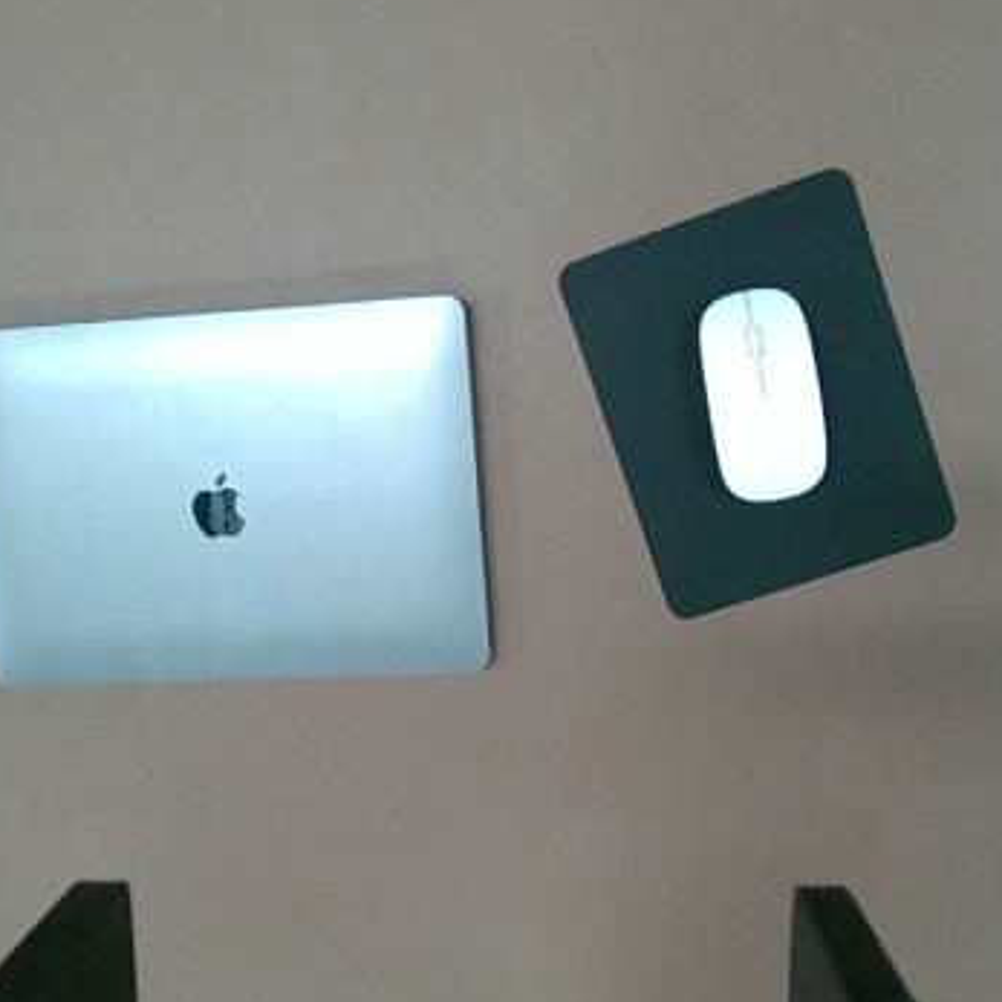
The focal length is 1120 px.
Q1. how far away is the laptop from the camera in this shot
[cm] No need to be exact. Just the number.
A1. 64

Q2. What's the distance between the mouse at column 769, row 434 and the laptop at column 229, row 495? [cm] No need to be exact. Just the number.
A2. 30

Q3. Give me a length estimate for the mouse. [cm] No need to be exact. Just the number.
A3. 11

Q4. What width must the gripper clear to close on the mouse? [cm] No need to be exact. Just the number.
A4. 6

